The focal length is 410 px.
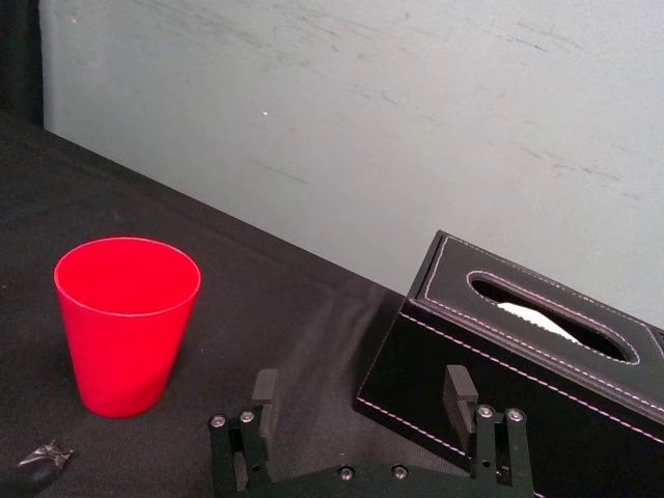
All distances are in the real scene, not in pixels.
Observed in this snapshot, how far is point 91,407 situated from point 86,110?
785mm

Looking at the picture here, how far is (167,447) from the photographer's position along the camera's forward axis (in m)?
0.21

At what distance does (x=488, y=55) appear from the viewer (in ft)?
1.84

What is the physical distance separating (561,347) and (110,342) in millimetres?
238

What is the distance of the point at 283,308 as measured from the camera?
34.1cm

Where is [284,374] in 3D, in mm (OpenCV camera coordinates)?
(-35, 81, 281)

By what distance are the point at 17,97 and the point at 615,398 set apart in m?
0.99

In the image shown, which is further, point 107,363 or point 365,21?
point 365,21

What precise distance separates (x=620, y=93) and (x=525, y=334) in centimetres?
47.5

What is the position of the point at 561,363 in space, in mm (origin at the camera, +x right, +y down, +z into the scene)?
(123, 59, 221)

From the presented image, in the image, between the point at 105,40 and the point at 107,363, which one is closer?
the point at 107,363

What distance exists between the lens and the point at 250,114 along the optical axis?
70.1cm

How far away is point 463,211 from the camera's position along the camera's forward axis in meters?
0.65

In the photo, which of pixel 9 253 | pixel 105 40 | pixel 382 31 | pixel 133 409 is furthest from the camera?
pixel 105 40

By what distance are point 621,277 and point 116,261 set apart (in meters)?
0.69

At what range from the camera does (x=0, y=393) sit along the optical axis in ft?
0.69

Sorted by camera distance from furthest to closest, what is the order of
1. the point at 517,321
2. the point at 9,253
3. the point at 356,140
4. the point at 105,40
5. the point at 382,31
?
the point at 105,40 > the point at 356,140 > the point at 382,31 > the point at 9,253 > the point at 517,321

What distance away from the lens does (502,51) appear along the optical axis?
554mm

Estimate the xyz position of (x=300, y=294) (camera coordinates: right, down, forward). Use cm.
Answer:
(-3.2, 3.4, 36.5)

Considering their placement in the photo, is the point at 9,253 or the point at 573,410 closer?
the point at 573,410

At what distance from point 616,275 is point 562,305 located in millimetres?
430

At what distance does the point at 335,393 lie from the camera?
280 millimetres

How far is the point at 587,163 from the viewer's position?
1.887ft
